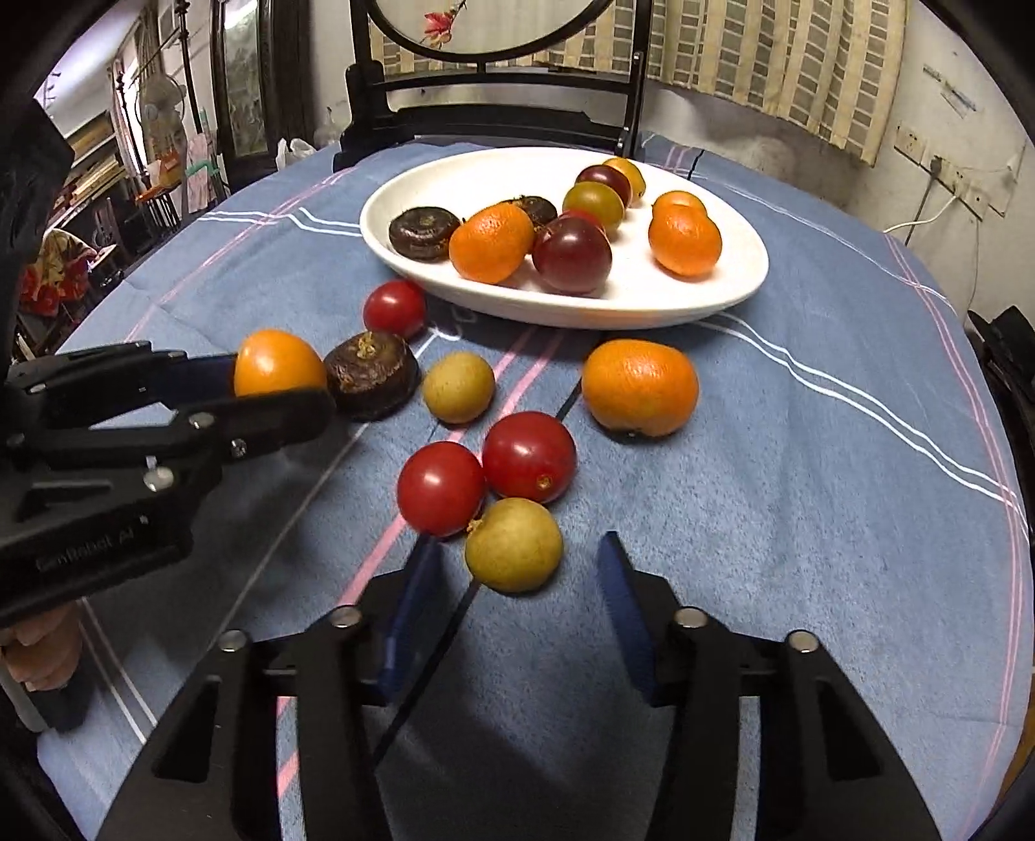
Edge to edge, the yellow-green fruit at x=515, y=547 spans 3 cm.
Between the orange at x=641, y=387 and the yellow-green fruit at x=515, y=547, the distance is 7 cm.
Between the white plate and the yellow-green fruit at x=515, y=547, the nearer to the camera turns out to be the yellow-green fruit.
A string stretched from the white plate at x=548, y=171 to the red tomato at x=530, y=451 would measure 29 cm.
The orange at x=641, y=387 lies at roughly 13 cm from the camera.
